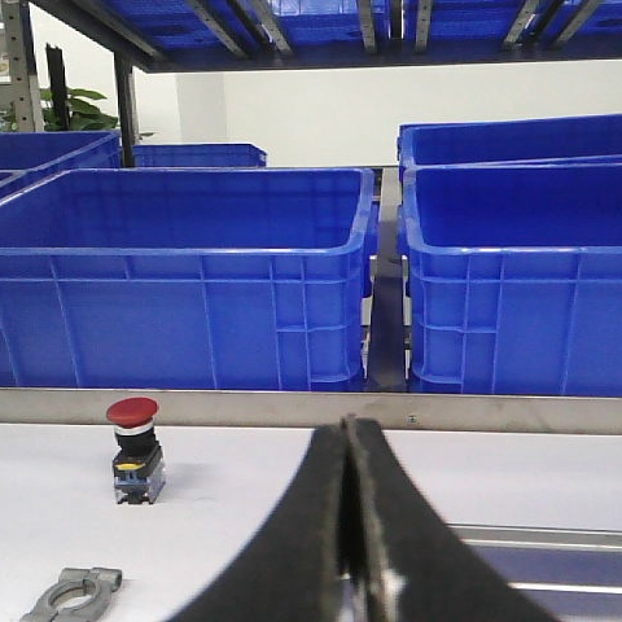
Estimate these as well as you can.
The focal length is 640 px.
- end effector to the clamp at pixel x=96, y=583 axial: 21.5 centimetres.
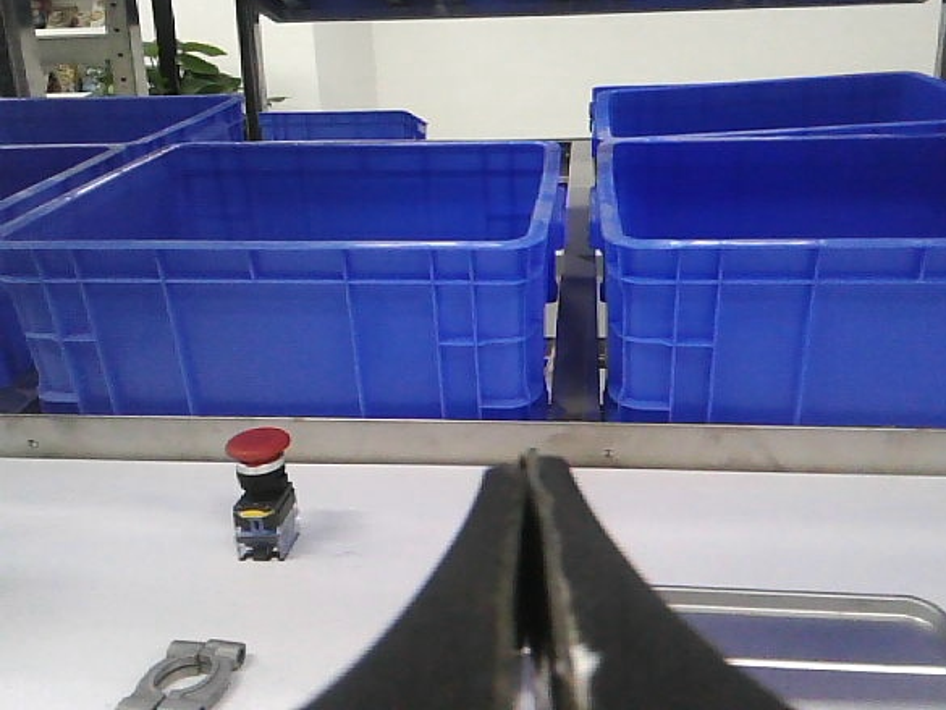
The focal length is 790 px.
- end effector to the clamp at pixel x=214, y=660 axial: 21.3 centimetres.
